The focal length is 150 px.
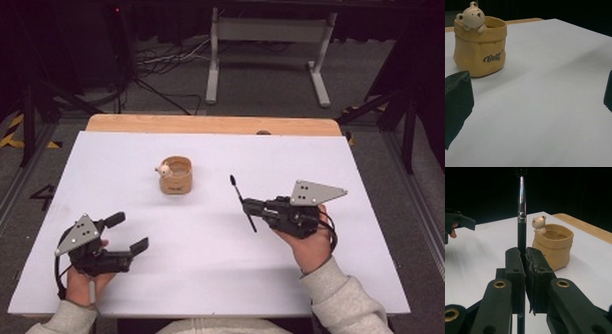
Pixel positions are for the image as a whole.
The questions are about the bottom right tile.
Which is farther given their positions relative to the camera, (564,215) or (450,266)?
(564,215)

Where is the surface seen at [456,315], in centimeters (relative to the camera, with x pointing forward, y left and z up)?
(4.9, 2.5, -2.2)

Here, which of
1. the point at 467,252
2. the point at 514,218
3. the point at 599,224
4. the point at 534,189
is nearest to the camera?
the point at 467,252

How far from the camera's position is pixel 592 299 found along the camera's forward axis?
271mm

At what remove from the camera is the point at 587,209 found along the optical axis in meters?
1.448

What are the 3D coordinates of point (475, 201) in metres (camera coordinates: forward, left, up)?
(0.759, 0.277, 0.256)

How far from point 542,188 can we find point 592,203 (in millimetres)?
500

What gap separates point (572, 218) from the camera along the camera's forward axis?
0.653 metres

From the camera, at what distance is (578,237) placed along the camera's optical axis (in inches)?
18.29

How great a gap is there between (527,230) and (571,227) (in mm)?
150

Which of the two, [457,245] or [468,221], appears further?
[457,245]

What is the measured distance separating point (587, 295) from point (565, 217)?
439 mm

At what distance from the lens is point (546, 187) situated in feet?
3.923

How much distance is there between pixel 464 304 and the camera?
0.244 m

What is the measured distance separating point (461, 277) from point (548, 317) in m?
0.268

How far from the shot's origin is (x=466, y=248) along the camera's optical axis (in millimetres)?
394

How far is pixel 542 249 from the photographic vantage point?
0.306m
